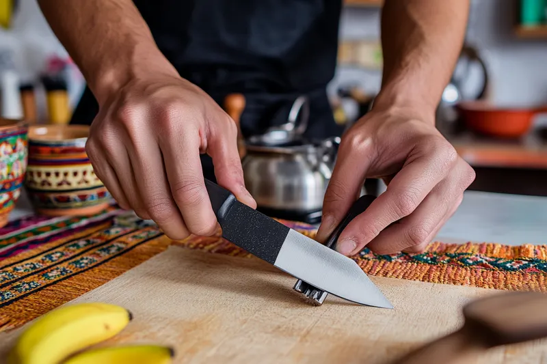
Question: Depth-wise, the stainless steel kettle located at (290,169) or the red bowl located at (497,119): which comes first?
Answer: The stainless steel kettle

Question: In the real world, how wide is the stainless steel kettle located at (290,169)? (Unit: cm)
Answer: Around 13.2 centimetres

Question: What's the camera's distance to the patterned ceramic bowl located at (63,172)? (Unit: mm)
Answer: Around 889 millimetres

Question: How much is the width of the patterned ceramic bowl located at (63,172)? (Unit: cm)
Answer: Around 10.4 centimetres

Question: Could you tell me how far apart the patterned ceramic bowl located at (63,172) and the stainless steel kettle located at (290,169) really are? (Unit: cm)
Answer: Around 24.7 centimetres

